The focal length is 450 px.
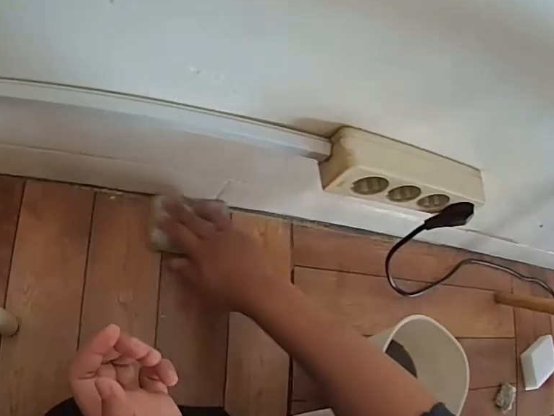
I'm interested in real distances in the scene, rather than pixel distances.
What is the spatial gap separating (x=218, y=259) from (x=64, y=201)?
0.614 feet

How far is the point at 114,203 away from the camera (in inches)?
19.11

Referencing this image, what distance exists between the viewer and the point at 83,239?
45.5cm

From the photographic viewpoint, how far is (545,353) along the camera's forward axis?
0.688m

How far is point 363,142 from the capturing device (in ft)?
1.280

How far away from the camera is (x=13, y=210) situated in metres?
0.423

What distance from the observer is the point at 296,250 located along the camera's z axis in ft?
1.865

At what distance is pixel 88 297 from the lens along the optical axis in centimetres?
43.3

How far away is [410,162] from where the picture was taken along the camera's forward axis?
1.362 ft

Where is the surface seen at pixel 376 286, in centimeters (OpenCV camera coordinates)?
(14.2, 10.4, 60.6)

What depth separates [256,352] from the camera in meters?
0.501

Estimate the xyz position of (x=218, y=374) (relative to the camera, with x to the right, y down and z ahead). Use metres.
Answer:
(-0.059, 0.183, 0.467)

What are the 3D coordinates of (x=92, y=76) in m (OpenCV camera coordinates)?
(-0.138, -0.105, 0.316)
